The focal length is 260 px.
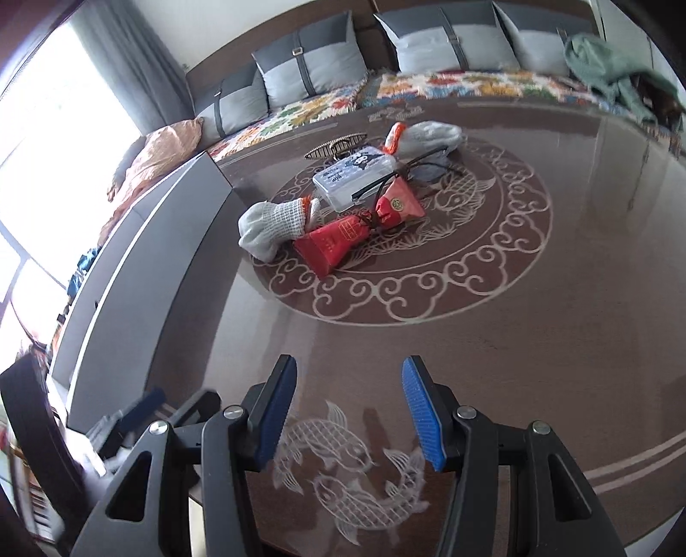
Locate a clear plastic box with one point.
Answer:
(355,180)

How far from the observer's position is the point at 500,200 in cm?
22.6

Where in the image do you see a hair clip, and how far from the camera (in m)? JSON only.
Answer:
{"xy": [338, 143], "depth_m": 0.350}

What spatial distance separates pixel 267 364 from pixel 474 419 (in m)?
0.183

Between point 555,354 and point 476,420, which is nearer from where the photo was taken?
point 476,420

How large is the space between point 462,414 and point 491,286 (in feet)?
0.465

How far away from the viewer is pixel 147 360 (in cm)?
27.0

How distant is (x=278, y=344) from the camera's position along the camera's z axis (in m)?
0.224

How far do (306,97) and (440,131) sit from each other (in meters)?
1.156

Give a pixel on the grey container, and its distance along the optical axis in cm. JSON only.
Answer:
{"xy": [141, 257], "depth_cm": 27.5}

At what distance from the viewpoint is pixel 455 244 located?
0.218 m

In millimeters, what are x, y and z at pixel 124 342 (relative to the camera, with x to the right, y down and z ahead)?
(-280, 60, 240)

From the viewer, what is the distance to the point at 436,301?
0.641 ft

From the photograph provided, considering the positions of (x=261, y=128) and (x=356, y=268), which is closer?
(x=356, y=268)

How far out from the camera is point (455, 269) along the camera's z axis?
20.4cm

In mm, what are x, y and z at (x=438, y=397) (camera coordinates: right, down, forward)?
(32, 37, 85)

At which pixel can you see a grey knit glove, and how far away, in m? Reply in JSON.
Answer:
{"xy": [274, 225], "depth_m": 0.264}

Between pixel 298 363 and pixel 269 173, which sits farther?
pixel 269 173

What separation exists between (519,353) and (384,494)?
130mm

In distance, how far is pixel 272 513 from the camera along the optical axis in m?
0.141

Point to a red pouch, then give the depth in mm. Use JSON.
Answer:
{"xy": [338, 241], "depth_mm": 235}

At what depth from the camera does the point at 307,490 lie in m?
0.147
